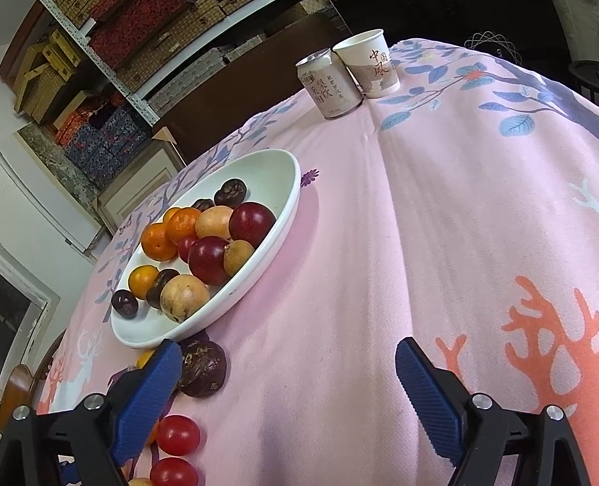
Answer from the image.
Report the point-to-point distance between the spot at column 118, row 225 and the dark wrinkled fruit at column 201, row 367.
Approximately 59.0 inches.
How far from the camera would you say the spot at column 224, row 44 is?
Roughly 39.8 inches from the viewpoint.
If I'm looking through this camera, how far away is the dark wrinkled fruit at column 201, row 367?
6.5 inches or so.
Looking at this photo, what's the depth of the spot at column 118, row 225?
53.0 inches.
